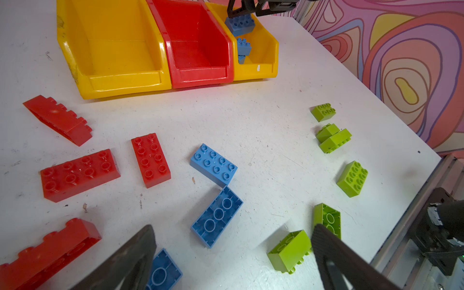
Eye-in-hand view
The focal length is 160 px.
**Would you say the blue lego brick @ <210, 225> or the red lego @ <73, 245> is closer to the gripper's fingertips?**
the blue lego brick

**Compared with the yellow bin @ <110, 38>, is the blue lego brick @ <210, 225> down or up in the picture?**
down

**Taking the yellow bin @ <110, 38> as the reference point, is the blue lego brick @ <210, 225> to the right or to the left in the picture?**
right

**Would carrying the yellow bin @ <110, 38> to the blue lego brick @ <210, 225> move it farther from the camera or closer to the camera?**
closer

